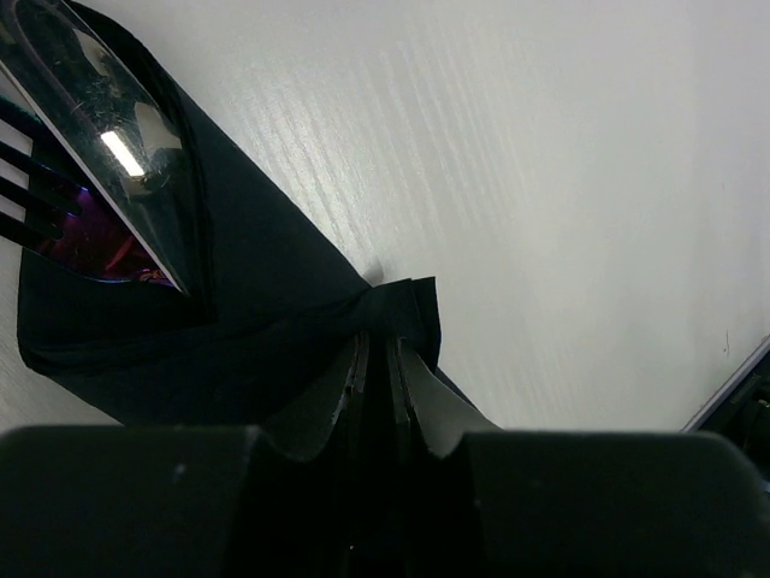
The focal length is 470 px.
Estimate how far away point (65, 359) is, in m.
0.116
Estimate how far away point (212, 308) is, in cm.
13.2
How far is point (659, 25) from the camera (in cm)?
20.6
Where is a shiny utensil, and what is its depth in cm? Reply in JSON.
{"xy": [81, 90], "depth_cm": 9.9}
